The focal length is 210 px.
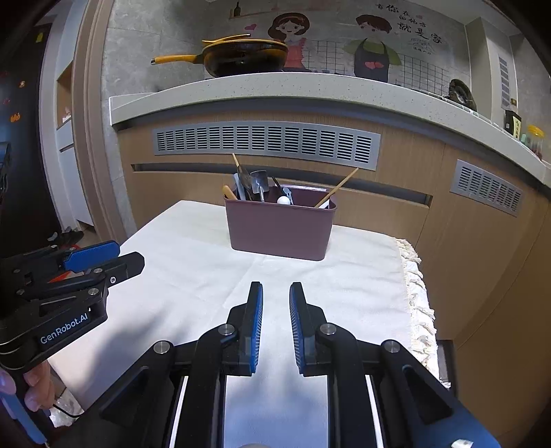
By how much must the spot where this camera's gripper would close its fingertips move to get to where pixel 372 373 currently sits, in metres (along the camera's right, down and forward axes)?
(0.037, 0.018, -0.067)

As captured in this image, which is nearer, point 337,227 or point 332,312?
point 332,312

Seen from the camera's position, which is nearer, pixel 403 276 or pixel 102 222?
pixel 403 276

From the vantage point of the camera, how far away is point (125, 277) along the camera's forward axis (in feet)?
0.43

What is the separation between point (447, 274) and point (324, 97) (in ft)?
1.84

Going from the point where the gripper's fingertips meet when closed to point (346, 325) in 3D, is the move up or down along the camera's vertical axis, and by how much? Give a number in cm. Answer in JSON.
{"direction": "down", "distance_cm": 9.0}

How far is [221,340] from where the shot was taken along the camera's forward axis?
0.07 meters

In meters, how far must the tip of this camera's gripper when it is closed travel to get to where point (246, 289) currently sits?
0.20

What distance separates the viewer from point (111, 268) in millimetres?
113

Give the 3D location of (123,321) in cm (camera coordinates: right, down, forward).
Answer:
(-22.7, 13.2, 23.9)

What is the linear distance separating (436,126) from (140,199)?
89.7cm

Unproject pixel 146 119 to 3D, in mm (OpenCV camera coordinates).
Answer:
(-385, -341, 482)

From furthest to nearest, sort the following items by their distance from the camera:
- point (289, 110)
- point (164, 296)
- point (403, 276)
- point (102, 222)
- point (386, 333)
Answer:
point (102, 222)
point (289, 110)
point (403, 276)
point (164, 296)
point (386, 333)

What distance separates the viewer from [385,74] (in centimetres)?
64.9

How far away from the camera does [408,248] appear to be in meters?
0.40

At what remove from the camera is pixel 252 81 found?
1.146ft

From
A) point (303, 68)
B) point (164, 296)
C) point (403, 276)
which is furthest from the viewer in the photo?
point (303, 68)

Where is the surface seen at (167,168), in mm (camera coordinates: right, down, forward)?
(-322, -197, 559)

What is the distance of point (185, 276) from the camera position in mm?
335

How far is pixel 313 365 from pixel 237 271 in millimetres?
296

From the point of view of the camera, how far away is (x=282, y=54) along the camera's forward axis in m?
0.52

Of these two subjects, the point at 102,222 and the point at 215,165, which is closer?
the point at 215,165

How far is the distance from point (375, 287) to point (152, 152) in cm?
67.2

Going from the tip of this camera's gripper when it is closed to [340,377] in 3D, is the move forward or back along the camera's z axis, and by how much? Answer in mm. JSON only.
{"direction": "back", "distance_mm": 76}

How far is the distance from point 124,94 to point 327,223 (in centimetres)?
79.4

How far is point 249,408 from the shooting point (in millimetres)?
166

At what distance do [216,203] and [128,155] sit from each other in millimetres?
389
